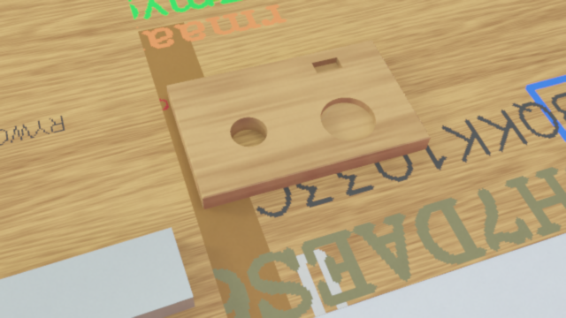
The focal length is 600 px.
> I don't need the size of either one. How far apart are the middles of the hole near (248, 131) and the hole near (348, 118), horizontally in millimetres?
42
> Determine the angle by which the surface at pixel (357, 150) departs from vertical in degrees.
89
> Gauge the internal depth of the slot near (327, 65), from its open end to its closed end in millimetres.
4
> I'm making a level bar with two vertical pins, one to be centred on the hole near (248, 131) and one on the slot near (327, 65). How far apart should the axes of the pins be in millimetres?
51
